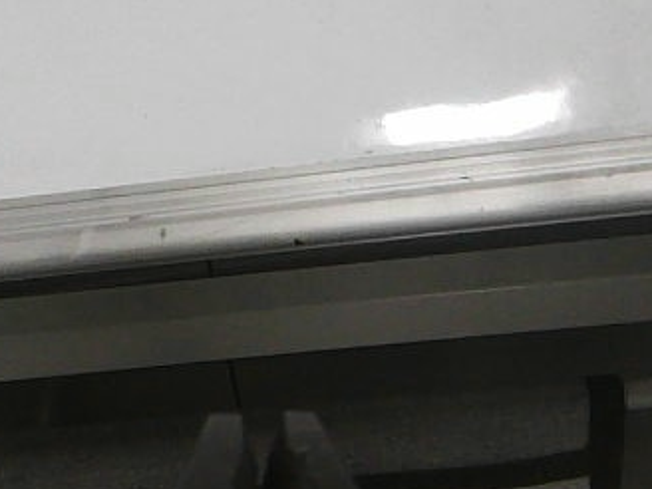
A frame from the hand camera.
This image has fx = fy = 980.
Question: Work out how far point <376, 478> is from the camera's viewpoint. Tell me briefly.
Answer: Roughly 350mm from the viewpoint.

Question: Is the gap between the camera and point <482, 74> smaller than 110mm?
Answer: No

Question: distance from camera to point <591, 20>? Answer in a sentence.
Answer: I'd say 244mm.

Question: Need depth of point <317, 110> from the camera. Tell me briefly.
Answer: 249mm from the camera.

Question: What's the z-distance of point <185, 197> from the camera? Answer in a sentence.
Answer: It's 251mm away.

